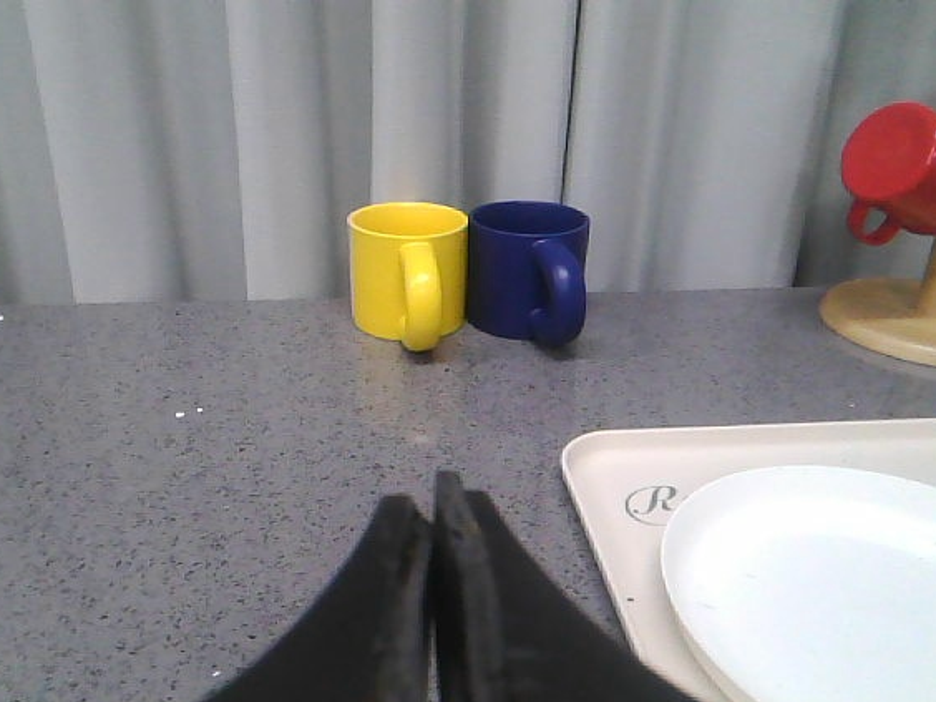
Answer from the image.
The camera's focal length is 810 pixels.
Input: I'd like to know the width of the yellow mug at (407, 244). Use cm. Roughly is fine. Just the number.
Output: 8
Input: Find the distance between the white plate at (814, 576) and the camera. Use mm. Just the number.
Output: 371
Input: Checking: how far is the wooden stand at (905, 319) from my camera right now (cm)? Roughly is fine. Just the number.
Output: 61
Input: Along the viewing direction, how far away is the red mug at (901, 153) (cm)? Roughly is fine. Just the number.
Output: 51
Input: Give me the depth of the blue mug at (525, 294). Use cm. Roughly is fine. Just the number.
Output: 59
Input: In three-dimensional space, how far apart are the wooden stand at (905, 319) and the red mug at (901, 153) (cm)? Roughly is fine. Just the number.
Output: 15
